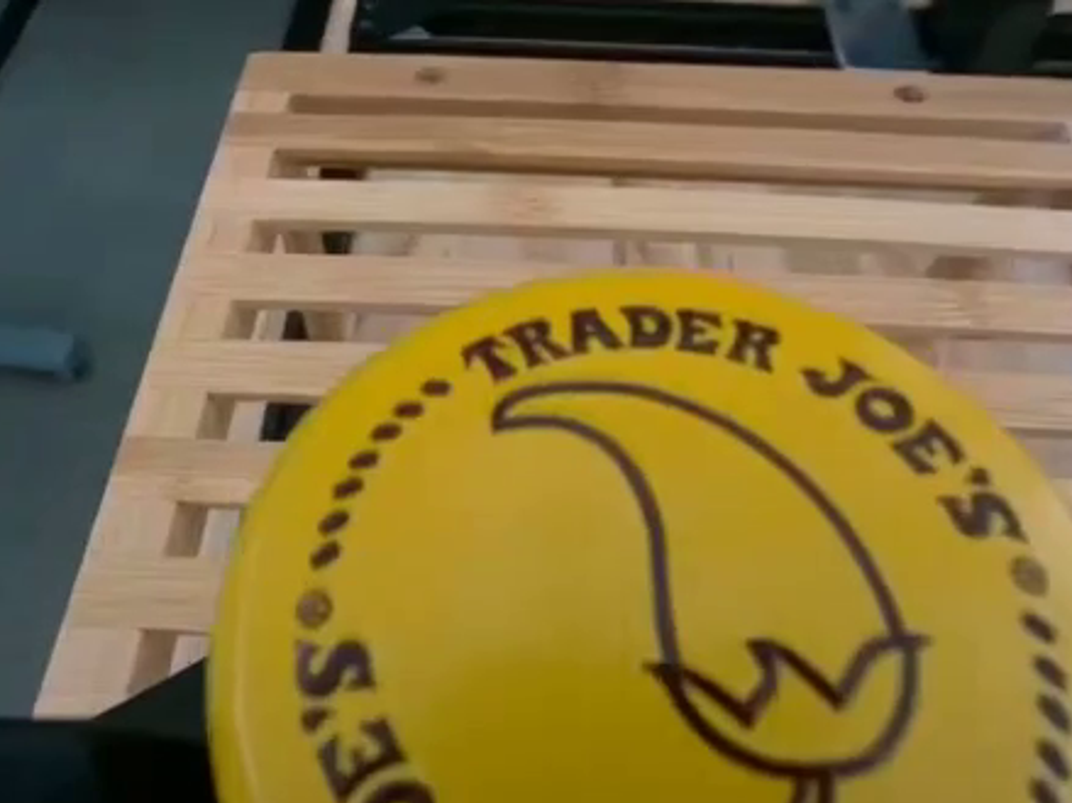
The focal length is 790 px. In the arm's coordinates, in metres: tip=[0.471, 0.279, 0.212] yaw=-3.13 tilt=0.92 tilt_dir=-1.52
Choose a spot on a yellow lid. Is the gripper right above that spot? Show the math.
Yellow lid: at (684, 599)
Going straight down, the gripper lands at: (538, 679)
Offset right in the image ~ 0.008 m
Offset up in the image ~ -0.020 m (measured parallel to the ground, though from here the point appears above the landing spot)
Image right, in the arm's axes = (cos(yaw), sin(yaw)) = (cos(-3.13), sin(-3.13)) = (-1.000, -0.012)
Image up, in the arm's axes = (-sin(yaw), cos(yaw)) = (0.012, -1.000)
Move = offset right * image right + offset up * image up = 0.008 * (-1.000, -0.012) + (-0.020) * (0.012, -1.000) = (-0.008, 0.020) m
Goal = tip + move = (0.471, 0.279) + (-0.008, 0.020) = (0.463, 0.299) m
Length of the move = sqrt((-0.008)**2 + 0.020**2) = 0.022 m
Lined up (within 0.02 m)? 0.022 >= 0.02, so no
